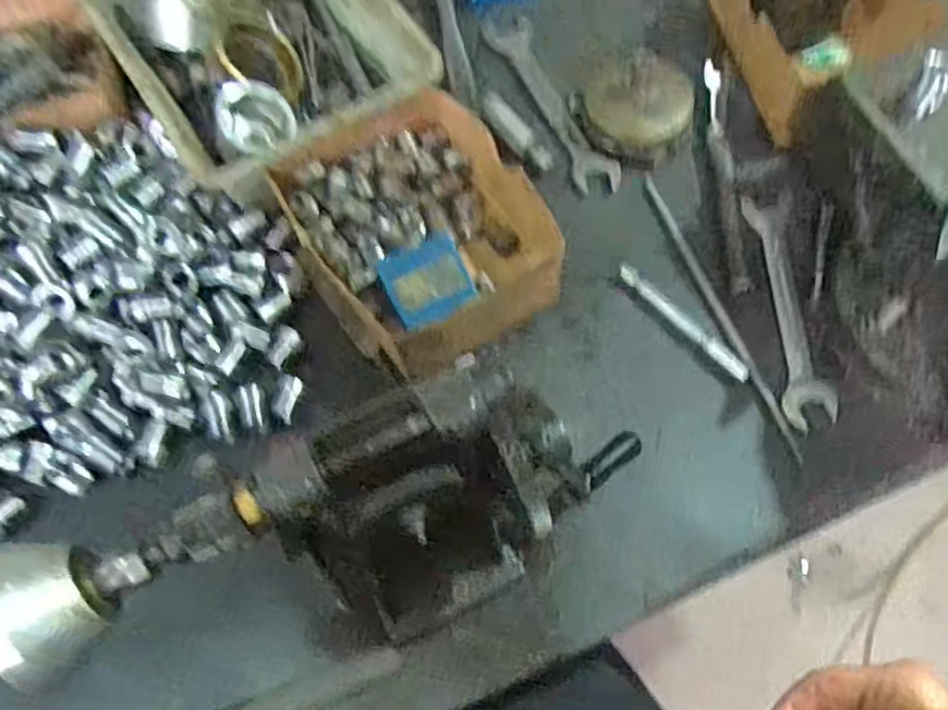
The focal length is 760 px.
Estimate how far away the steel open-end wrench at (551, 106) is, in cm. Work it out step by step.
Edge pixels: (502, 22), (612, 193)
Real size across the line of sight: about 14.9 cm
Size in the image = sqrt((612 - 502)^2 + (193 - 22)^2) = 203 px
Depth = focal length * real size / size in the image = 760 * 14.9 / 203 = 55.8 cm
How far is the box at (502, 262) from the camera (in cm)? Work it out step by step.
Edge pixels: (347, 120), (486, 347)
Real size across the line of sight: about 17.0 cm
Size in the image = sqrt((486 - 347)^2 + (347 - 120)^2) = 266 px
Depth = focal length * real size / size in the image = 760 * 17.0 / 266 = 48.6 cm
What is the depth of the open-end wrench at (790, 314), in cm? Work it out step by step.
Edge pixels: (743, 194), (804, 434)
Real size across the line of sight: about 16.2 cm
Size in the image = sqrt((804 - 743)^2 + (434 - 194)^2) = 248 px
Depth = focal length * real size / size in the image = 760 * 16.2 / 248 = 49.6 cm
